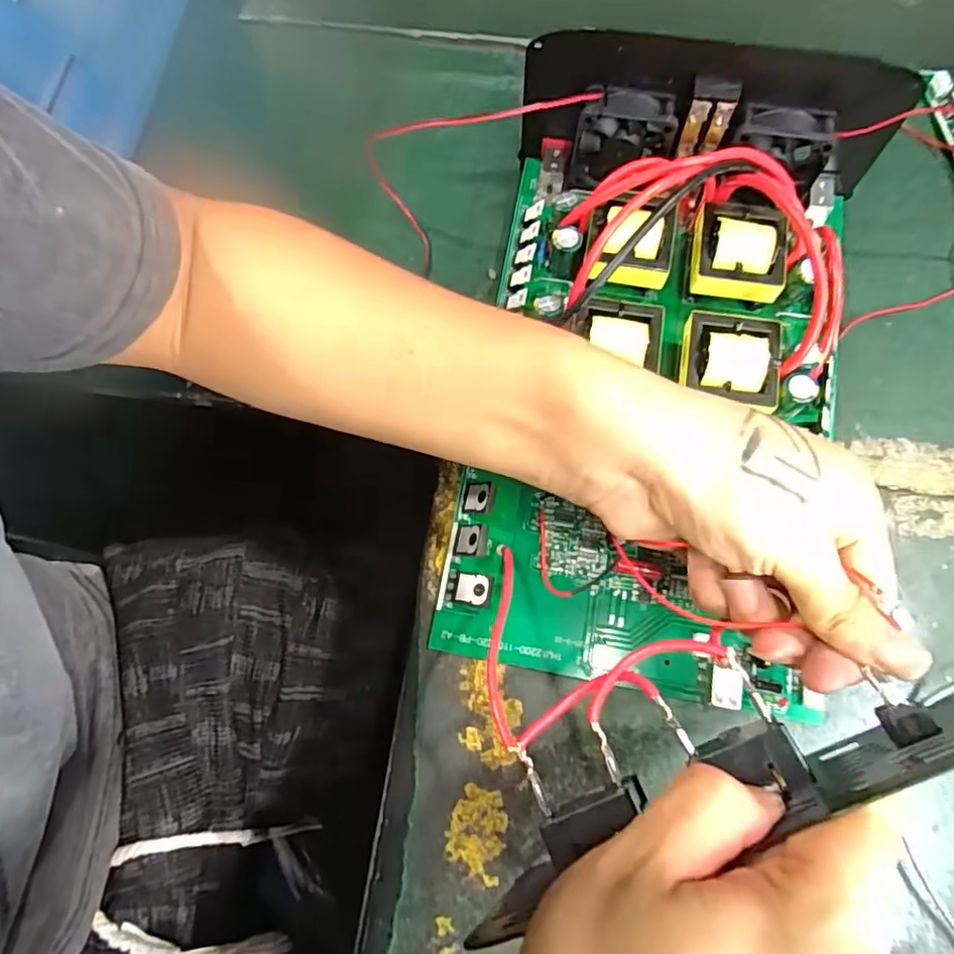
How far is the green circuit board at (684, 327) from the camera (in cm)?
29.1
